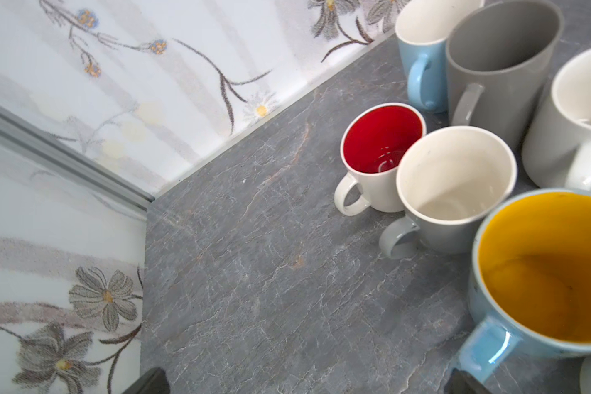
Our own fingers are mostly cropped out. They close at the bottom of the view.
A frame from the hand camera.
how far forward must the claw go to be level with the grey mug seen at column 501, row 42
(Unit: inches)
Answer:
About 9.4 inches.
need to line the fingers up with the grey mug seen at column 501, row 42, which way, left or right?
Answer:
Should be right.
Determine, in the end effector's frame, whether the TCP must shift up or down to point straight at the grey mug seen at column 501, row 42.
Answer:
You'd move up.
